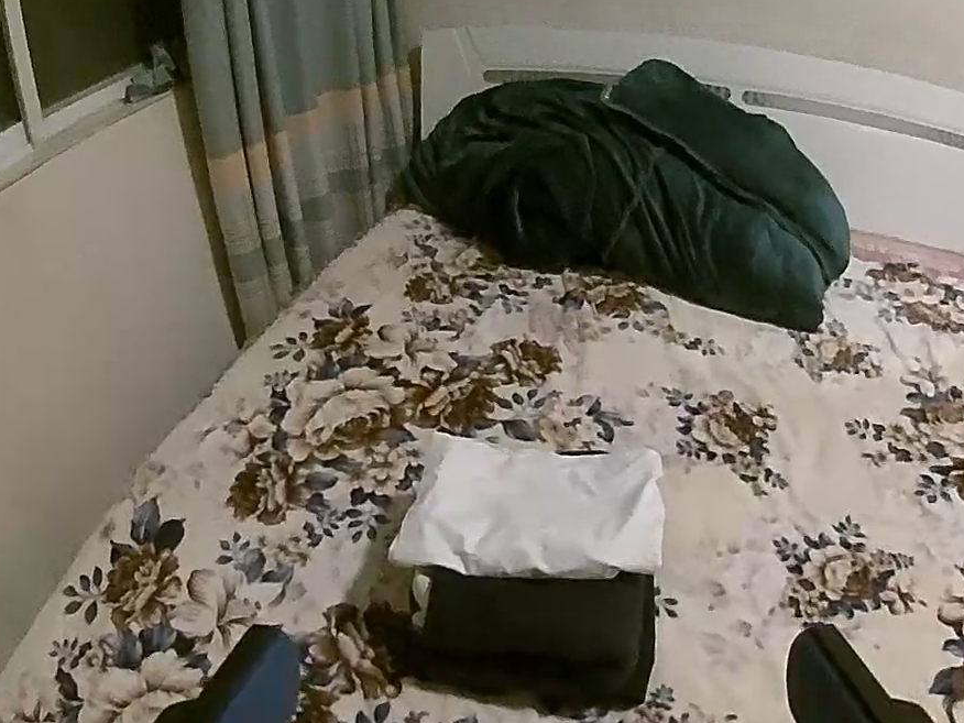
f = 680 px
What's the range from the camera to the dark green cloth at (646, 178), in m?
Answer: approx. 1.381 m
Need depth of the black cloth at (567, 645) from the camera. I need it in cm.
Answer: approx. 68.6 cm
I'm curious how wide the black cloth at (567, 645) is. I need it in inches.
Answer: approx. 5.2 in
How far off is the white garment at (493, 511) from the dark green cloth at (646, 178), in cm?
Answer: approx. 92.1 cm
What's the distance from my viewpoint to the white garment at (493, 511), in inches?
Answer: approx. 31.5 in
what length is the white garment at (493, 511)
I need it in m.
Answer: approx. 0.297 m
